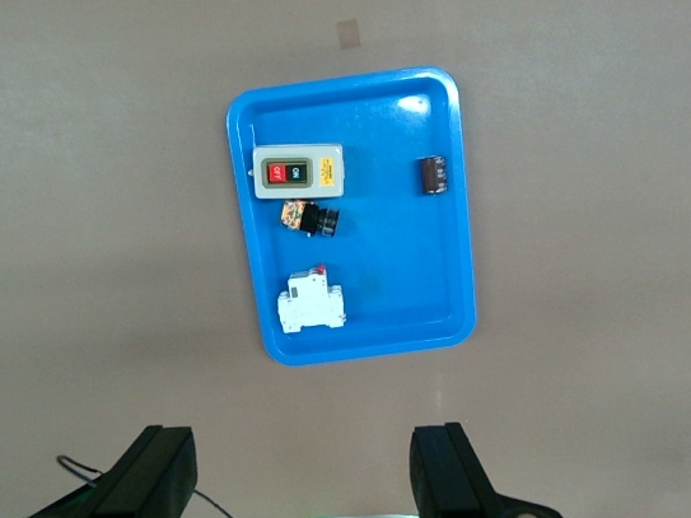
[INFO] the surface at (199, 312) distance from the white circuit breaker near (312, 304): 153 mm
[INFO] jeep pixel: No jeep in view
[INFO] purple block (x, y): Purple block not found
[INFO] shallow blue rectangular plastic tray in view: Yes
[INFO] estimated depth of the surface at (626, 344): 652 mm
